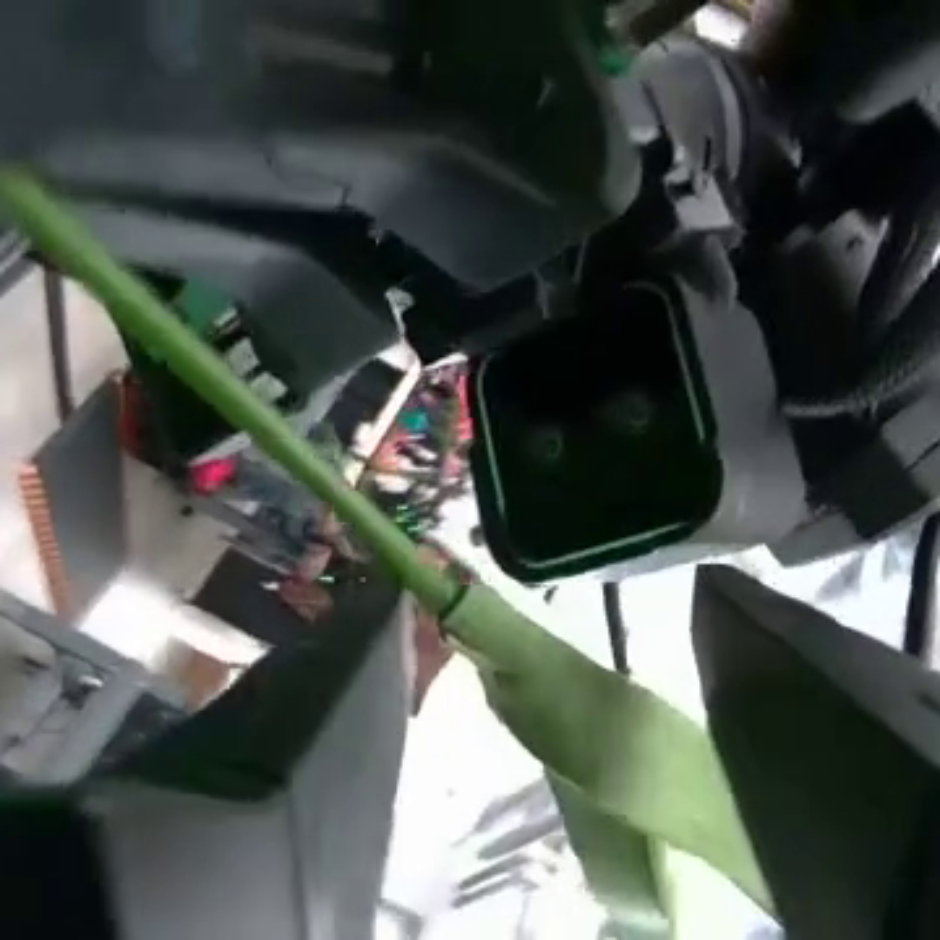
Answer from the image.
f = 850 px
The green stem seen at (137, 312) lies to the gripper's left.
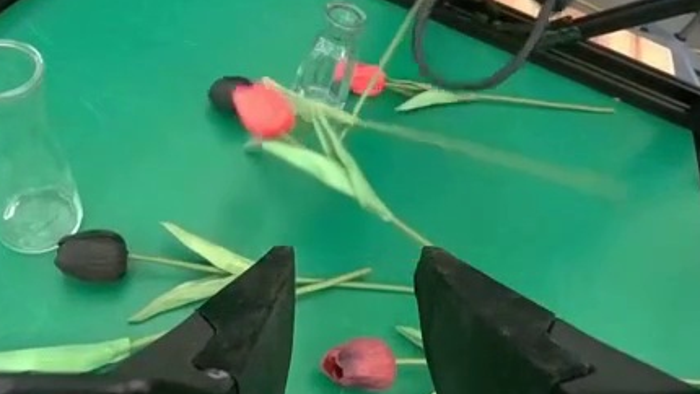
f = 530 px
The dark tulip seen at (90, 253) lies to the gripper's left.
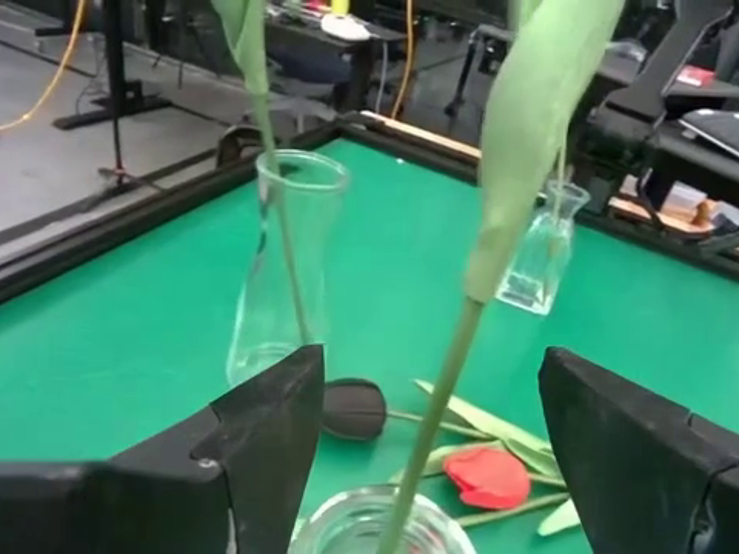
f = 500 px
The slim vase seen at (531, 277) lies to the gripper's right.
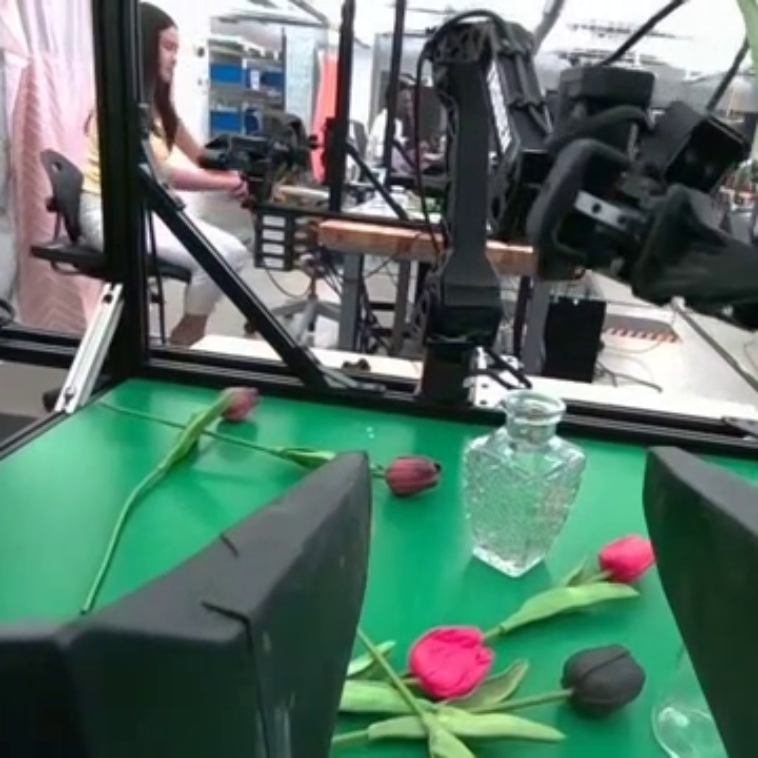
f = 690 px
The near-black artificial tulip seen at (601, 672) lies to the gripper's right.
